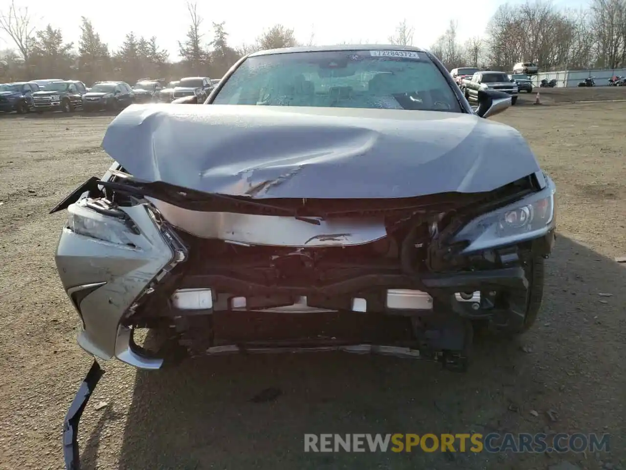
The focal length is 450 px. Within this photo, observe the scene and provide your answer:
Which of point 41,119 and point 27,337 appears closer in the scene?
point 27,337

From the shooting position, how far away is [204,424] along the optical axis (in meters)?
1.95

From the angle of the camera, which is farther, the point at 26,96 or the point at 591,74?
the point at 591,74

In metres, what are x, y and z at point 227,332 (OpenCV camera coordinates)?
(-0.36, 0.41, 1.89)

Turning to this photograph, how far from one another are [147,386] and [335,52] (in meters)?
2.60

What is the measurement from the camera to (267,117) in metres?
2.08

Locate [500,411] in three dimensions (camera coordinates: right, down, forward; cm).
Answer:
(84, 79, 200)

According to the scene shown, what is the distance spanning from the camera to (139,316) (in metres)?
1.74

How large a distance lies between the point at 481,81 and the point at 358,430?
86.9ft

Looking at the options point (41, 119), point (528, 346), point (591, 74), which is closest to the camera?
point (528, 346)

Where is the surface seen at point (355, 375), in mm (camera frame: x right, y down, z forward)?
(213, 704, 2250)

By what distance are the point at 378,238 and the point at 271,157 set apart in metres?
0.52

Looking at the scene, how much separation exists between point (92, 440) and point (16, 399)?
580 mm

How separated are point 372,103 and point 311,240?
1595 millimetres

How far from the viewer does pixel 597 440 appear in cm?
182

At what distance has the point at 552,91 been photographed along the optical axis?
114 ft

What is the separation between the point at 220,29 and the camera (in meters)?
54.4

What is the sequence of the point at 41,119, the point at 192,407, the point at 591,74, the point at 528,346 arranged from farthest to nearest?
the point at 591,74 > the point at 41,119 > the point at 528,346 > the point at 192,407

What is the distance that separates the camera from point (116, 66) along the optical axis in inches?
2077

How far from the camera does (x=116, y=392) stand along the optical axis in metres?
2.17

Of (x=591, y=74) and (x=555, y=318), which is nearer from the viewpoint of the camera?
(x=555, y=318)

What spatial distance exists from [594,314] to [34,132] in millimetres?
16923

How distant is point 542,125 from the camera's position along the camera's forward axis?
13742 mm
